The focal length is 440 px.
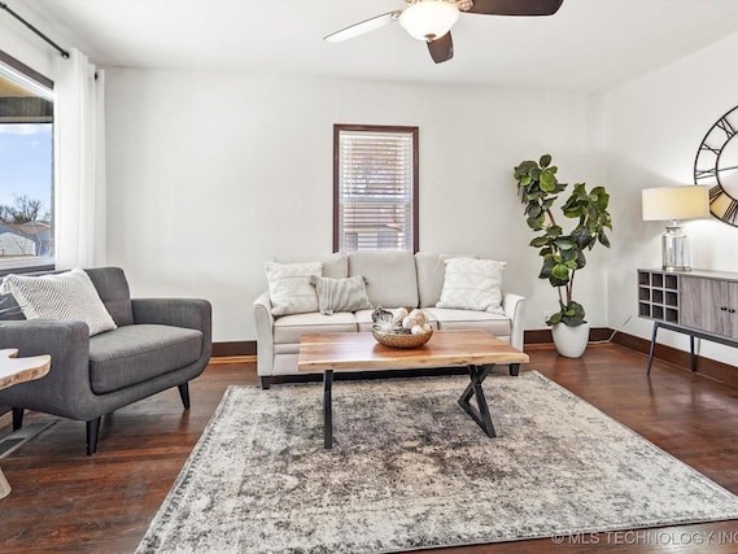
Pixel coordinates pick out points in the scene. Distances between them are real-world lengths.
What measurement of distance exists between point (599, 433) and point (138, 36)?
415 cm

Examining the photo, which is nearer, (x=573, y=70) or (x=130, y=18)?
(x=130, y=18)

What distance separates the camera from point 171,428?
8.42ft

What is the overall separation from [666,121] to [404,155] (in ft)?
7.70

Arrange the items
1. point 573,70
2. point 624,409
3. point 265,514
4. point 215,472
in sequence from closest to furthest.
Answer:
1. point 265,514
2. point 215,472
3. point 624,409
4. point 573,70

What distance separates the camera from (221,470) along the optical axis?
2.06 metres

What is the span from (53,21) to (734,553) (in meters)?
4.73

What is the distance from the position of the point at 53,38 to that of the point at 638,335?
557 cm

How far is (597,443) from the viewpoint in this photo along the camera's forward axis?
7.52 feet

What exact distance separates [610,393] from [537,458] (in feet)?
4.25

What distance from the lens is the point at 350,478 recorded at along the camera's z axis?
6.48 feet

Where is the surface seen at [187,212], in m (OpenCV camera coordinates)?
(-1.68, -0.60, 4.13)

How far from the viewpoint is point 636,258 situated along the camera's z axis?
4.30m

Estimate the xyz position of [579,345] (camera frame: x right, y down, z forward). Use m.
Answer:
(1.92, 0.63, 4.04)

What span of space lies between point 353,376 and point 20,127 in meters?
2.94

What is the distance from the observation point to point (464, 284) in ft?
12.5

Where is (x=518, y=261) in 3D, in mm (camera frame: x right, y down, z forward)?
(1546, -161, 4578)

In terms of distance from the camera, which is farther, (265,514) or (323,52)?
(323,52)

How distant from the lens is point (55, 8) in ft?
9.74

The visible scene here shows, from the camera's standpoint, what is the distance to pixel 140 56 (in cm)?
376

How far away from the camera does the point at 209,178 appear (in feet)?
13.6

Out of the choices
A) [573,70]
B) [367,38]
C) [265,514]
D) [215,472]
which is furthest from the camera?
[573,70]

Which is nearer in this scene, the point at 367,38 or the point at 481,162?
the point at 367,38
